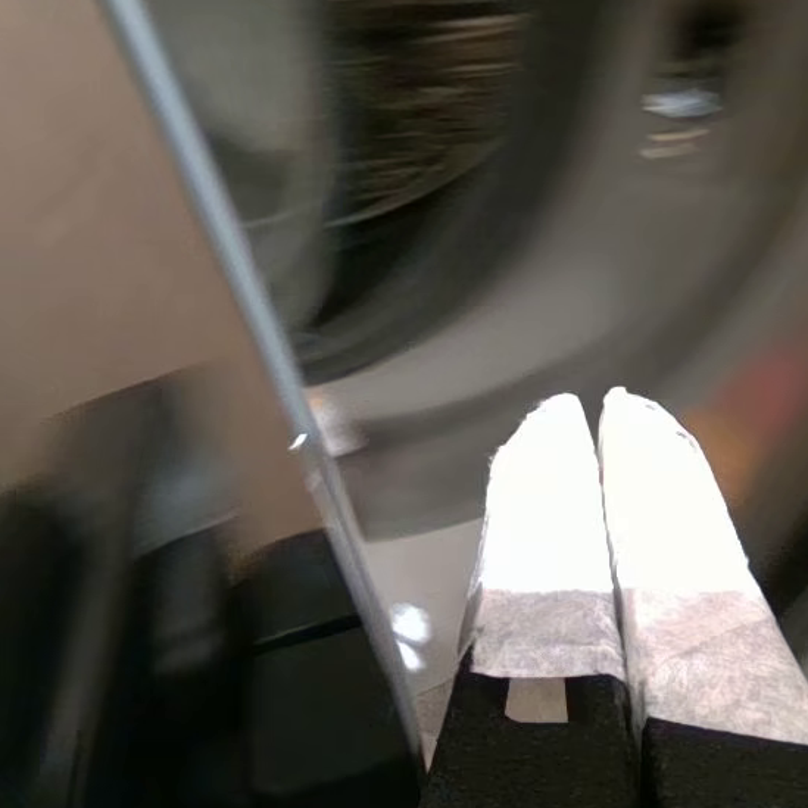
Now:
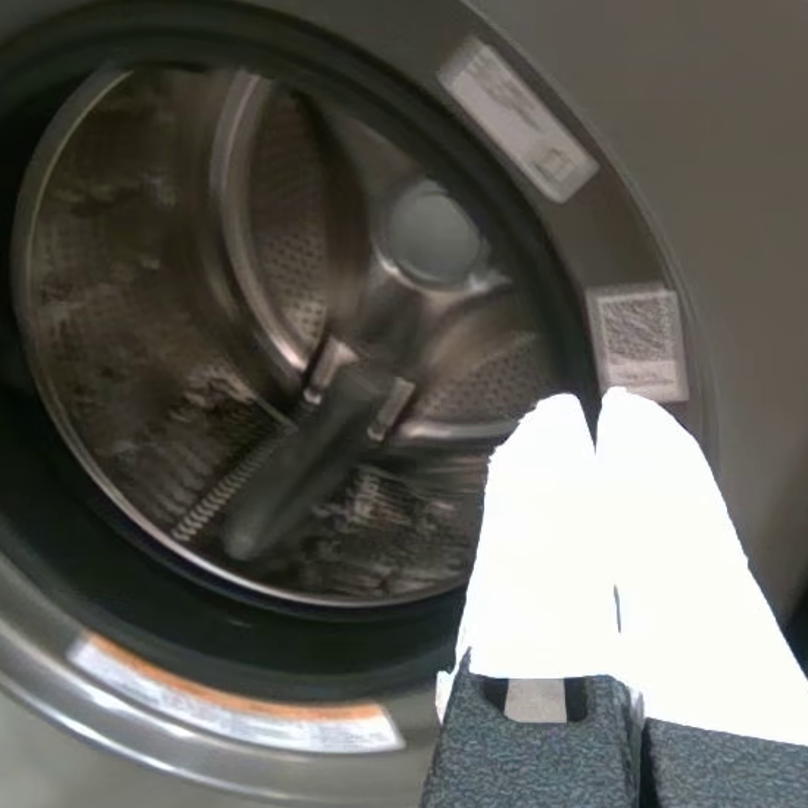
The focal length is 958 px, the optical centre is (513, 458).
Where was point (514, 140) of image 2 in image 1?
out of view
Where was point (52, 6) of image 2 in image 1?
out of view
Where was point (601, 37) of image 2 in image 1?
out of view
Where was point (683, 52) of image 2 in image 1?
out of view
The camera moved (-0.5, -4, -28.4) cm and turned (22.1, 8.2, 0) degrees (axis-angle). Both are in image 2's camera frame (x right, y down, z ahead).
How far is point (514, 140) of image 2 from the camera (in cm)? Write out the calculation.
Match in image 1: out of view, so can't triangulate
Depth by eye ≈ 43.9 cm
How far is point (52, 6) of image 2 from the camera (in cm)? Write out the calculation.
Match in image 1: out of view, so can't triangulate
Depth by eye ≈ 45.8 cm
